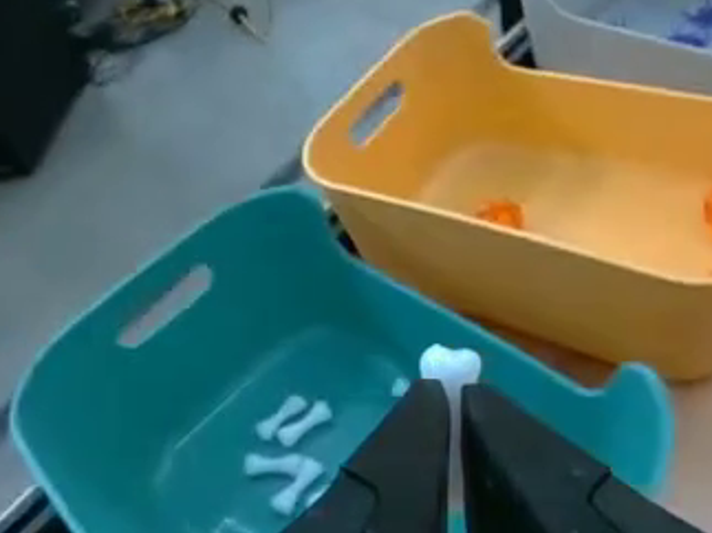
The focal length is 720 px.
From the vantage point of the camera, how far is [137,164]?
2120mm

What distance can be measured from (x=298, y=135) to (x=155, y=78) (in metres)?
0.742

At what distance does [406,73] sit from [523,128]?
0.242 feet

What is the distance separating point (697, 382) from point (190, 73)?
2362 millimetres

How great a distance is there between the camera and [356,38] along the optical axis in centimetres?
232.1

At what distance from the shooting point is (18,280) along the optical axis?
6.167ft

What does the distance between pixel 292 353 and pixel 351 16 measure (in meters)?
2.274

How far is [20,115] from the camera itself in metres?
2.216

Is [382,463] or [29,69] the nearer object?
[382,463]

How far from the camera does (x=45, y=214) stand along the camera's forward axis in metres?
2.055

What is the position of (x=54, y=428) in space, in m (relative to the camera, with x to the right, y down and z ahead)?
(-0.112, 0.060, 0.268)

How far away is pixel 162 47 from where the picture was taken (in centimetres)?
262.2

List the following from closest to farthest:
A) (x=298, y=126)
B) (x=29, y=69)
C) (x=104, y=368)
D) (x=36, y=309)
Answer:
(x=104, y=368), (x=36, y=309), (x=298, y=126), (x=29, y=69)

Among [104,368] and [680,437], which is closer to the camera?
[680,437]

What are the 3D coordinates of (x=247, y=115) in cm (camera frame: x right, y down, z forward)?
(-31.9, -44.8, 215.8)

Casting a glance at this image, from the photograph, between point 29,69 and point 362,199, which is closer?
point 362,199

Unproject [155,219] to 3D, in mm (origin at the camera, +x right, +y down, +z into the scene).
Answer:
(-526, -124, 1913)

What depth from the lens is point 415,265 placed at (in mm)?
314

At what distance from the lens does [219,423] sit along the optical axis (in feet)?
1.058

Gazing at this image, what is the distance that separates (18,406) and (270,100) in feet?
6.602

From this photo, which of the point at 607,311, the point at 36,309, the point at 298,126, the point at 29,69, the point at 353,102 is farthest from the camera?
the point at 29,69

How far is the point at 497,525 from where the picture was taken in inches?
3.15

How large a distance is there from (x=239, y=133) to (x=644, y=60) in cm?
182.5
